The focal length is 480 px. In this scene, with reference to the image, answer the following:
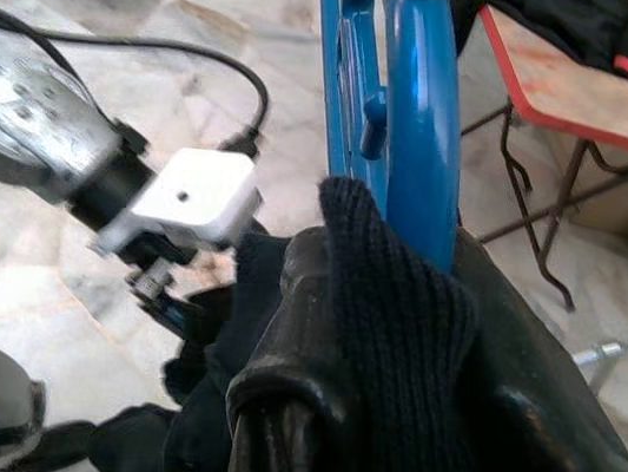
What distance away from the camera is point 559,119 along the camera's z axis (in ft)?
1.745

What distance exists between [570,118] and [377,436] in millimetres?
581

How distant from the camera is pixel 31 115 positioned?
0.240 m

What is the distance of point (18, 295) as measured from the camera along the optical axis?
0.910 metres

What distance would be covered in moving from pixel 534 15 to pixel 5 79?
65.7 centimetres

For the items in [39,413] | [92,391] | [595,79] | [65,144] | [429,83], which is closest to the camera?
[429,83]

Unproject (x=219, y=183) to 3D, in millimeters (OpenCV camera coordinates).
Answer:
(-46, -26, 233)

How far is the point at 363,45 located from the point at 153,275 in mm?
193

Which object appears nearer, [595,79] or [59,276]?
[595,79]

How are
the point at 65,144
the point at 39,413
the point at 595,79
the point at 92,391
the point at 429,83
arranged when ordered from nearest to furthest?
the point at 429,83 → the point at 65,144 → the point at 39,413 → the point at 595,79 → the point at 92,391

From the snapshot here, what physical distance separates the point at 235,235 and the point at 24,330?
0.829 metres

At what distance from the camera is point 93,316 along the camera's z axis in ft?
3.044

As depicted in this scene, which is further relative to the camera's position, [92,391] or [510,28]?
[92,391]

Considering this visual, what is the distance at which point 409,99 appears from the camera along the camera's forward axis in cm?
6.1

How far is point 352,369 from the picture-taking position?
0.058m

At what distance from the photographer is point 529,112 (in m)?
0.532

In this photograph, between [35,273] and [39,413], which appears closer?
[39,413]

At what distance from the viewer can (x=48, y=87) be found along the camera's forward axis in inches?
9.81

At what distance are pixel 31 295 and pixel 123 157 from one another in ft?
2.593

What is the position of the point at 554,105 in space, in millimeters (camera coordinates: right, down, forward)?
(284, -154, 544)

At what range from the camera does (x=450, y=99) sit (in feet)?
0.201

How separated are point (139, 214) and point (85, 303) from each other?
0.791 metres

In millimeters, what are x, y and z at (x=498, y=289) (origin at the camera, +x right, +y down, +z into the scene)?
(26, 8, 66)
